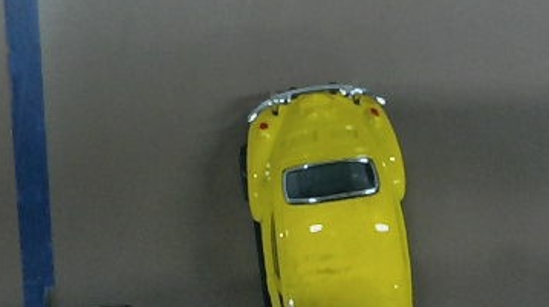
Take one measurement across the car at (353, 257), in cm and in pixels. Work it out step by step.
Real size ≈ 4.3 cm
Edges: (260, 271), (407, 250)
Size in the image = √((407 − 260)² + (271 − 250)²) = 148 px
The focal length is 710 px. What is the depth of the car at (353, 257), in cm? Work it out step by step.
Distance = focal length × real size ÷ size in the image = 710 × 4.3 ÷ 148 = 20.6 cm
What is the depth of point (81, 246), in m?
0.23
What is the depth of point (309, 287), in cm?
19.4
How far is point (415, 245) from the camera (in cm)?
23.2
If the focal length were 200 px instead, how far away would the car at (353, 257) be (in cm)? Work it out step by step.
Distance = focal length × real size ÷ size in the image = 200 × 4.3 ÷ 148 = 5.8 cm
